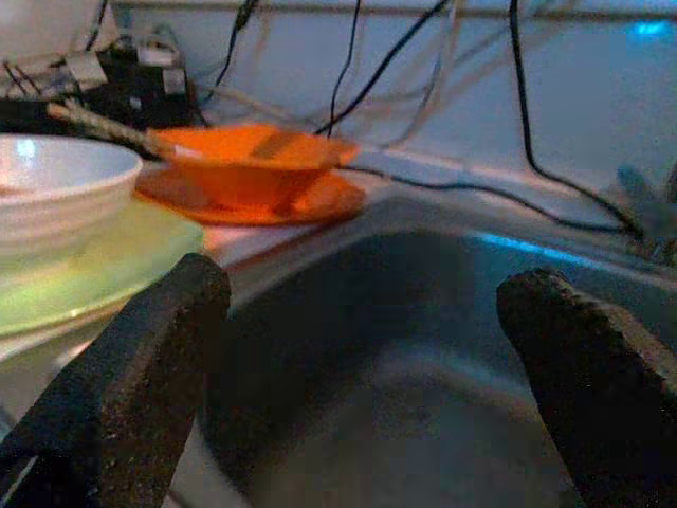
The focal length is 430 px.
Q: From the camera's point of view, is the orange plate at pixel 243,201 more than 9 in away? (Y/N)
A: Y
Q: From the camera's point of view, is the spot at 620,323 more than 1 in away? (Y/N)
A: Y
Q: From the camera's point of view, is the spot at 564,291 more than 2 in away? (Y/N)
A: Y
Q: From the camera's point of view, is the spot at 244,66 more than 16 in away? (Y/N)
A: Y
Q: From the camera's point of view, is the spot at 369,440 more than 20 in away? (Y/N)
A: N
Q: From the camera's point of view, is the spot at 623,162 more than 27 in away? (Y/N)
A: N
